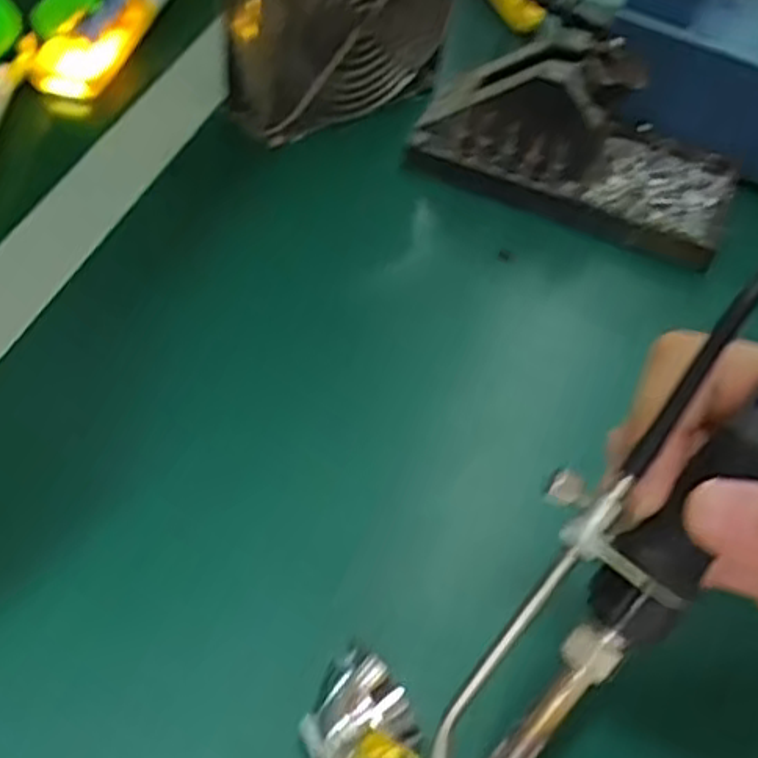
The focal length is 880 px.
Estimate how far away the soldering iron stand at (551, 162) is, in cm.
44.5
